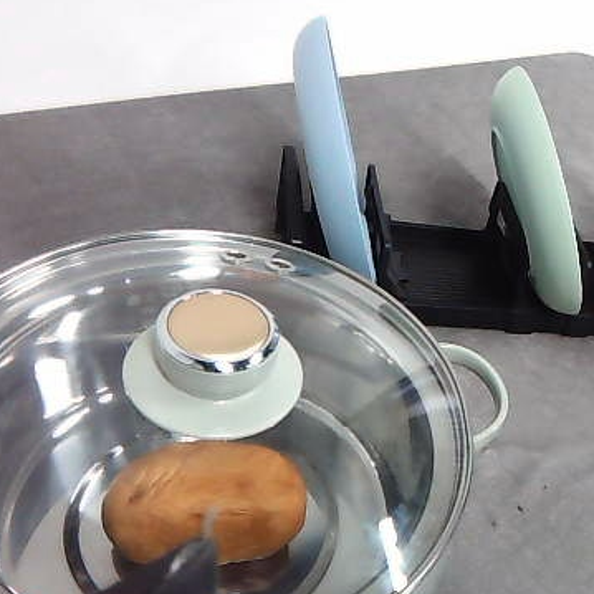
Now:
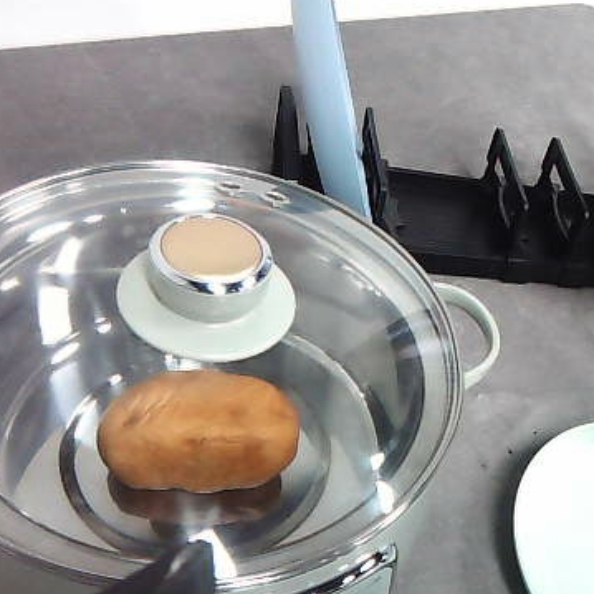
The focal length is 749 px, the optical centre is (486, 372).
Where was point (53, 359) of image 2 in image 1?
[55, 433]
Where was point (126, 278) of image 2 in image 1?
[132, 358]
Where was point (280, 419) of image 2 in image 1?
[287, 489]
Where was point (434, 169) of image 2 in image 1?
[436, 222]
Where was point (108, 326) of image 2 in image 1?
[110, 396]
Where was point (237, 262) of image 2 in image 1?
[244, 339]
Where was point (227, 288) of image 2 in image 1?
[234, 366]
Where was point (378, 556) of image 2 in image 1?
out of view
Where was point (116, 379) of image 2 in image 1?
[119, 450]
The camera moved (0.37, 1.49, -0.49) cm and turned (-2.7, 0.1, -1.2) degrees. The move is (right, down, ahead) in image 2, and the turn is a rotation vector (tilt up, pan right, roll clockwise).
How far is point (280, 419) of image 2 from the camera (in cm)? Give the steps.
Same point in image 1: (287, 489)
Lens distortion: small
Corrected for the turn = (287, 489) rotated by (2.7, -0.1, 1.2) degrees = (285, 449)
Parallax in y = 449 − 419 = 30 px
Pixels from centre = 449 − 372 = 77 px
Depth = (focal length × move down − pixels from centre × move ahead) / parallax = (749 × 1.49 − 77 × (-0.49)) / 30 = (1116.01 − (-37.73)) / 30 = 1153.74 / 30 = 38.5 cm
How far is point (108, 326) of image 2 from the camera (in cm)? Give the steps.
Same point in image 1: (110, 396)
Lens distortion: small
Corrected for the turn = (110, 396) rotated by (2.7, -0.1, 1.2) degrees = (108, 353)
Parallax in y = 353 − 326 = 27 px
Pixels from centre = 353 − 372 = -19 px
Depth = (focal length × move down − pixels from centre × move ahead) / parallax = (749 × 1.49 − (-19) × (-0.49)) / 27 = (1116.01 − 9.31) / 27 = 1106.7 / 27 = 41.0 cm
